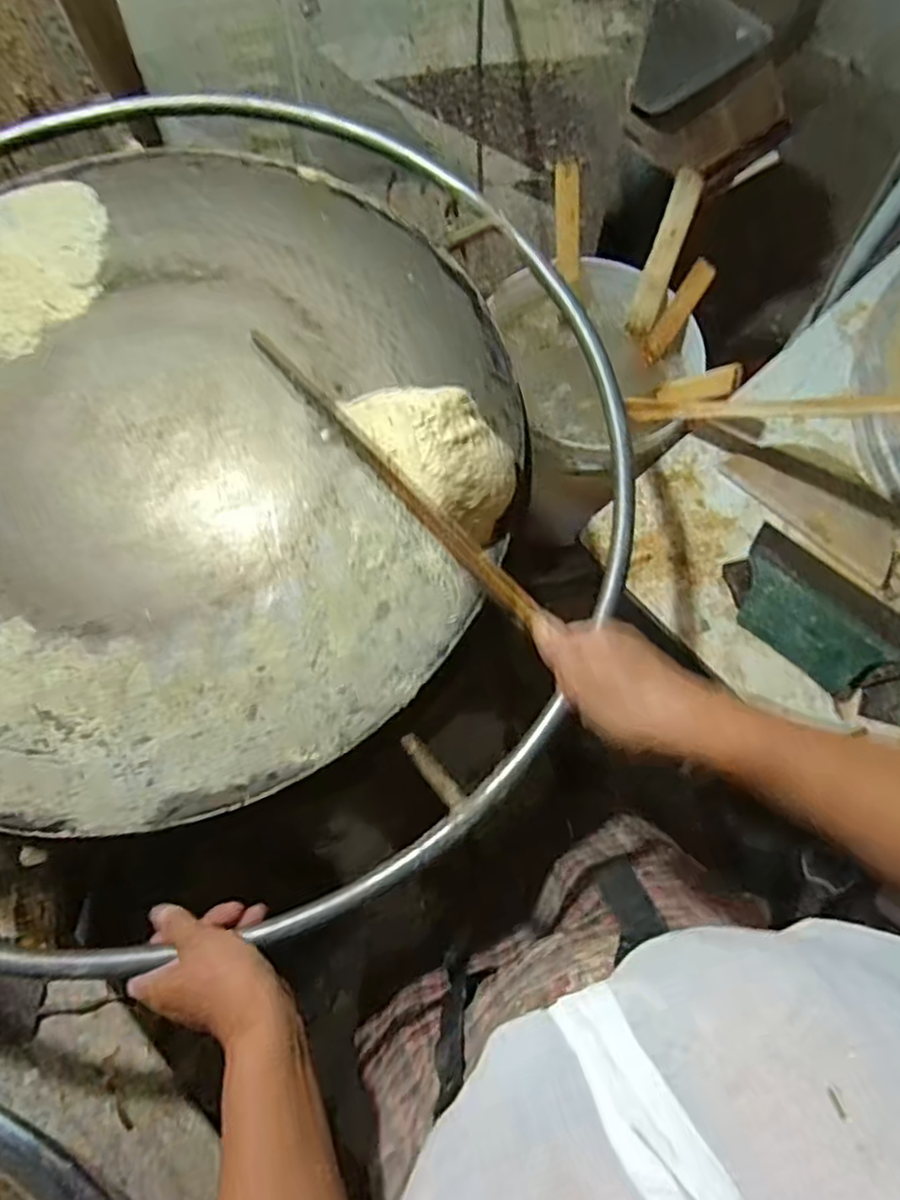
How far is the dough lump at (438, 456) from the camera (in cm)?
53.6
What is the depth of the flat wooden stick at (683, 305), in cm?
84.2
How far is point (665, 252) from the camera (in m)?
0.825
